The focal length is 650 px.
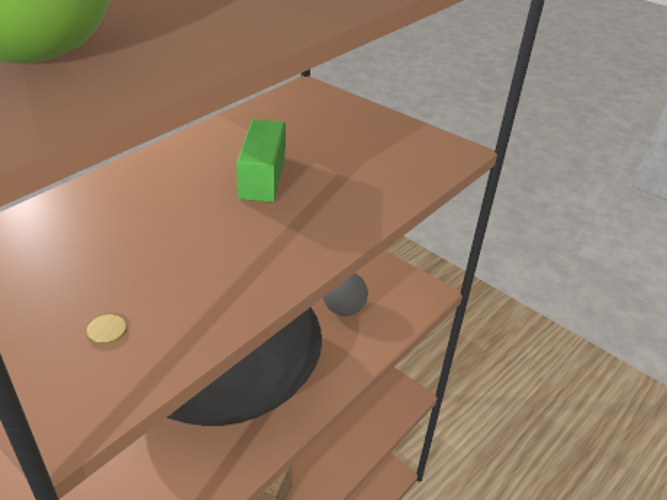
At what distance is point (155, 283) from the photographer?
0.380 meters

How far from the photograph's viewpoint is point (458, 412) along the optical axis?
2.926 ft

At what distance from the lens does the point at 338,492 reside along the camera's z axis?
612 mm

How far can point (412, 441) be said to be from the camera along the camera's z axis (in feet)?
2.791

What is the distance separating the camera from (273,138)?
45.8 cm

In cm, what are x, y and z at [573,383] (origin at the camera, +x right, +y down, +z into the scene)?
(33.9, 18.9, 94.4)

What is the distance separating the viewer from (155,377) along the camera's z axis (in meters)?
0.326

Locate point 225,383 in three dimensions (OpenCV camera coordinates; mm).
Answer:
(-85, 105, 509)

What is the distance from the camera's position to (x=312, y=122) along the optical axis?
544mm

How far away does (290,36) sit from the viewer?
0.289 meters
